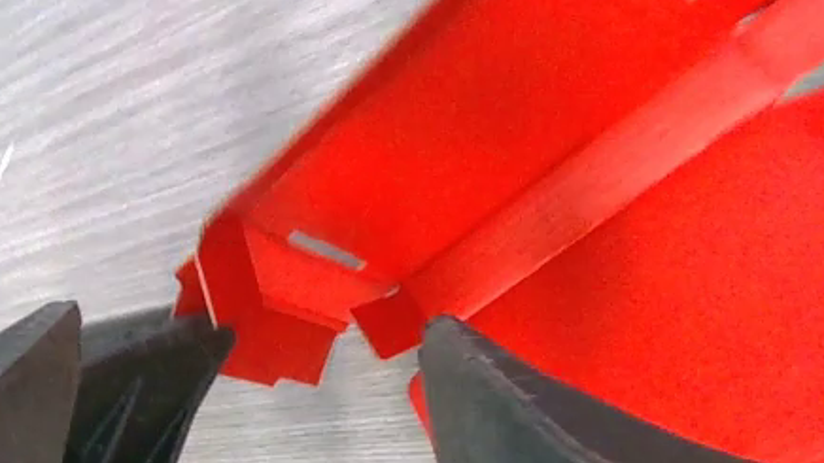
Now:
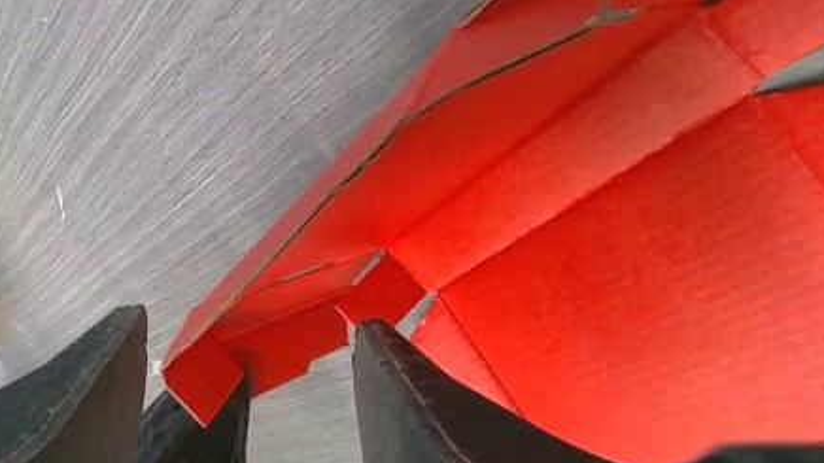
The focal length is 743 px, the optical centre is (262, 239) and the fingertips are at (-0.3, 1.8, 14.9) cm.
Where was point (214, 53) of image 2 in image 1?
[277, 65]
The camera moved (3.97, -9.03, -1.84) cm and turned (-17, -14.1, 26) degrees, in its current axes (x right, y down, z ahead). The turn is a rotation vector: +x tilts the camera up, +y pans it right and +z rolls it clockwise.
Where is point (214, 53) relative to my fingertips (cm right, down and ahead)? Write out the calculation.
Same point in image 1: (277, 65)
Lens distortion: small
With the camera's turn undone = (277, 65) rotated by (17, 14.1, -26) degrees = (327, -225)
Disparity in y = -225 − 53 = -278 px
Pixels from centre = -225 − 239 = -464 px
Depth = (focal length × move down − pixels from centre × move ahead) / disparity = (743 × (-9.03) − (-464) × (-1.84)) / (-278) = (-6709.29 − 853.76) / (-278) = -7563.05 / (-278) = 27.2 cm
Right of the camera = (x − centre x) × depth / focal length = (214 − 262) × 27.2 / 743 = -1.8 cm
Down from the camera = (y − centre y) × depth / focal length = (53 − 239) × 27.2 / 743 = -6.8 cm
From the fingertips = (right, down, depth) − fingertips = (-1.8, -6.8, 27.2) − (-0.3, 1.8, 14.9) = (-1.5, -8.6, 12.3) cm
Between the fingers? no
